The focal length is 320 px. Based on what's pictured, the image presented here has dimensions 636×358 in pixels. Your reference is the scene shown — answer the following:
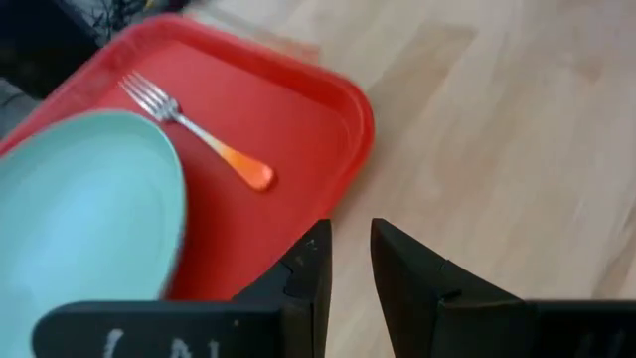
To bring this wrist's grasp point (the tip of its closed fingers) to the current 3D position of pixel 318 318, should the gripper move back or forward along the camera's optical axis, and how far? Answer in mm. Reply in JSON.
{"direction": "back", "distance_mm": 40}

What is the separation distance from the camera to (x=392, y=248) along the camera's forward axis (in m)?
0.082

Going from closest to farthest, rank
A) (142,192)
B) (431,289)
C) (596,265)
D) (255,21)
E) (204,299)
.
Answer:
(431,289) → (596,265) → (204,299) → (142,192) → (255,21)

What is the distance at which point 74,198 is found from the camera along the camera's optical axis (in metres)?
0.297

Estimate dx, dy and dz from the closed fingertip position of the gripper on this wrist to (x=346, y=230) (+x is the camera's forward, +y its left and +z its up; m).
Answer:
(0.118, -0.008, -0.015)

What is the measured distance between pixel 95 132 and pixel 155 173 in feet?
0.256

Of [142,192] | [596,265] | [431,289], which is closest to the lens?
[431,289]

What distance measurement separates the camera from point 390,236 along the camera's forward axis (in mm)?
90

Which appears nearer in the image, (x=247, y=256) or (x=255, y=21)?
(x=247, y=256)

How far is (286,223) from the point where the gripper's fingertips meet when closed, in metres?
0.134

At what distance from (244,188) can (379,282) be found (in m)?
0.187

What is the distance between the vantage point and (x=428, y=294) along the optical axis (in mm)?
61

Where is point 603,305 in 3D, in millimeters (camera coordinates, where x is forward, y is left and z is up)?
(35, -31, -14)

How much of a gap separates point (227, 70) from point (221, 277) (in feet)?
0.701

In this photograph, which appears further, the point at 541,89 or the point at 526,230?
the point at 541,89

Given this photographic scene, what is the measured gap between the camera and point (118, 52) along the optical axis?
380 millimetres

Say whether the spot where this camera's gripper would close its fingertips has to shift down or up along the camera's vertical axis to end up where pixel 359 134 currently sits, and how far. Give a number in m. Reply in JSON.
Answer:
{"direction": "up", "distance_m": 0.054}

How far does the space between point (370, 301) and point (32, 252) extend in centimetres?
29.1

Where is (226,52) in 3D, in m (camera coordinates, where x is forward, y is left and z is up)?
(0.330, 0.097, 0.134)

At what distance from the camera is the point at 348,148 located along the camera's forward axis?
24.6cm

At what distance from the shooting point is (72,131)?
0.985ft

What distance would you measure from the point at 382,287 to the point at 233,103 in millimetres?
263

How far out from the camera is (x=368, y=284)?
0.207 metres

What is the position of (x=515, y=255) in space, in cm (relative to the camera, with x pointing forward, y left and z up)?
(19.4, -11.8, -4.4)

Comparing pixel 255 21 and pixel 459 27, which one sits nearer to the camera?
pixel 459 27

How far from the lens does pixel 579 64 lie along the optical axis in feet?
0.797

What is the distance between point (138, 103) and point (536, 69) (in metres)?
0.375
